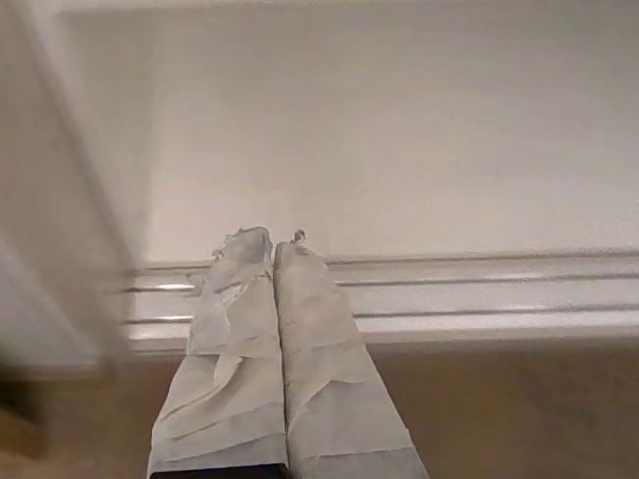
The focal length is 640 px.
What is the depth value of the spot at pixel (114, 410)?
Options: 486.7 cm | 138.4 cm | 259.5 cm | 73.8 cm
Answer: 73.8 cm
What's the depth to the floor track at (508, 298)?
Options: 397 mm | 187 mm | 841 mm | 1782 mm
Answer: 841 mm
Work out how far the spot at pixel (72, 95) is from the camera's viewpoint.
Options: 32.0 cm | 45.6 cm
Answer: 45.6 cm
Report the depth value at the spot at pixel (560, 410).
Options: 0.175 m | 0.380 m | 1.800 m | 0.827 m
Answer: 0.827 m
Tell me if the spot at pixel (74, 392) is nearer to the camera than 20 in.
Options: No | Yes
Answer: No
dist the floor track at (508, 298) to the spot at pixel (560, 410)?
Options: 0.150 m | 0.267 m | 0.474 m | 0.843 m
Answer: 0.150 m
